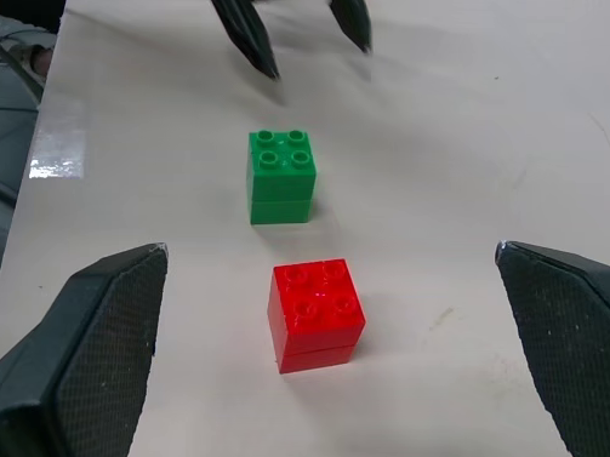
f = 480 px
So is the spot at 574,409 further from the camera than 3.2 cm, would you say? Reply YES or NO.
YES

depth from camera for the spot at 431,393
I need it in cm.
19.9 cm

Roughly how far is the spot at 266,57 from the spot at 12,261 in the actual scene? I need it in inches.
7.0 in

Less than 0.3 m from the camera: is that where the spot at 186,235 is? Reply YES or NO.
YES

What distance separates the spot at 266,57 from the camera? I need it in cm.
28.7 cm

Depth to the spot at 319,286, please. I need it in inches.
7.4 in

